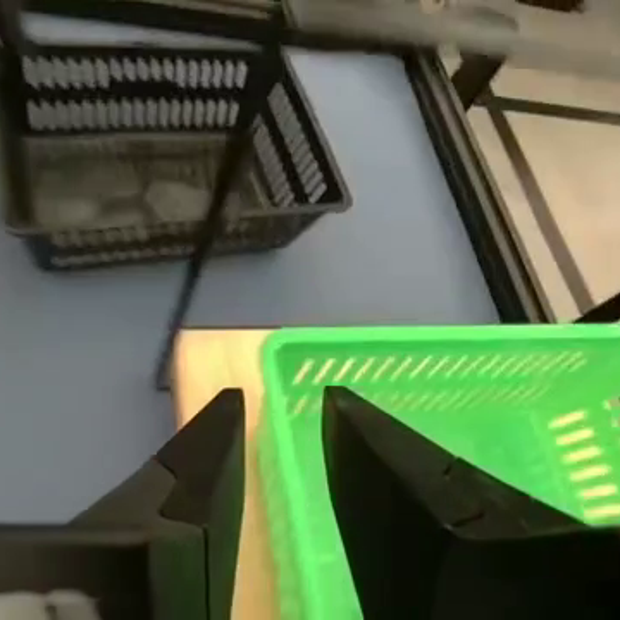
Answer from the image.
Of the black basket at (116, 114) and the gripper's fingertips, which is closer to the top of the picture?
the black basket at (116, 114)
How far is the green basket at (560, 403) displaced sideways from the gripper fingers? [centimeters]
right 11.9
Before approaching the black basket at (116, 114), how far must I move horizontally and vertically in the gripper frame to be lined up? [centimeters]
left 7.2, up 4.8
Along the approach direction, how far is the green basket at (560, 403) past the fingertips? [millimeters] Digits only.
97
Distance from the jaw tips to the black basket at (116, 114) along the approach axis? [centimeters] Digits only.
21.8
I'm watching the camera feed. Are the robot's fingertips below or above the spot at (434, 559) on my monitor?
above
